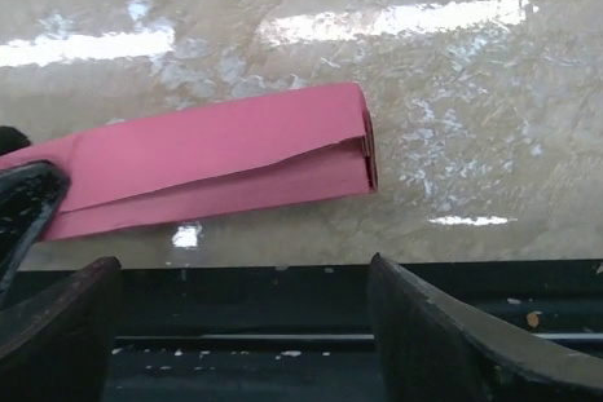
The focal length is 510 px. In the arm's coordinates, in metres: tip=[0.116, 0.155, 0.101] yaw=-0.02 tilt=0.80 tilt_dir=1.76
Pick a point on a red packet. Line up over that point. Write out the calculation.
Red packet: pixel (291, 148)
Going straight down, the gripper lands at: (286, 228)
Error right in the image: about 0.014 m
Error up in the image: about 0.035 m
Image right, in the arm's axes = (cos(yaw), sin(yaw)) = (cos(-0.02), sin(-0.02)) = (1.000, -0.020)
Image up, in the arm's axes = (-sin(yaw), cos(yaw)) = (0.020, 1.000)
Move = error right * image right + error up * image up = 0.014 * (1.000, -0.020) + 0.035 * (0.020, 1.000) = (0.015, 0.035) m
Target = tip + move = (0.116, 0.155) + (0.015, 0.035) = (0.131, 0.190) m
Length of the move = sqrt(0.015^2 + 0.035^2) = 0.038 m
Lined up already (within 0.02 m)? 0.038 >= 0.02, so no
